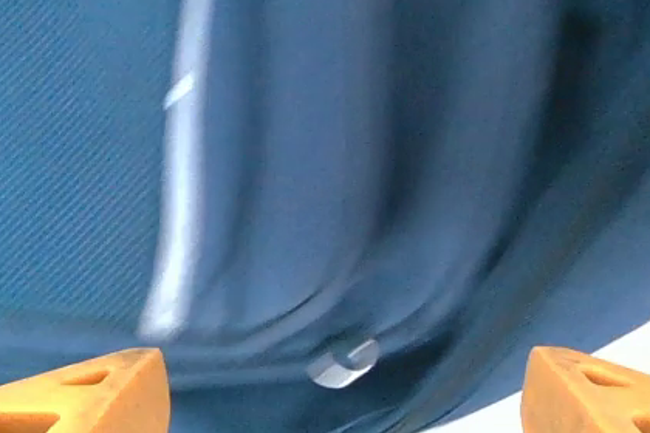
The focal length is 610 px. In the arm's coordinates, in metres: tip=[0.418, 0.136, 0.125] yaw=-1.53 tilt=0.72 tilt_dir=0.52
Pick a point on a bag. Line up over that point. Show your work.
Bag: at (401, 71)
Spot straight below the gripper: (445, 329)
Gap right in the picture: about -0.002 m
Gap up in the picture: about 0.059 m
Picture right, in the arm's axes = (cos(yaw), sin(yaw)) = (cos(-1.53), sin(-1.53)) = (0.041, -0.999)
Picture up, in the arm's axes = (-sin(yaw), cos(yaw)) = (0.999, 0.041)
Move = gap right * picture right + gap up * picture up = -0.002 * (0.041, -0.999) + 0.059 * (0.999, 0.041) = (0.059, 0.004) m
Target = tip + move = (0.418, 0.136) + (0.059, 0.004) = (0.477, 0.140) m
Length of the move = sqrt(0.059^2 + 0.004^2) = 0.059 m
Already lined up (within 0.02 m)? 0.059 >= 0.02, so no
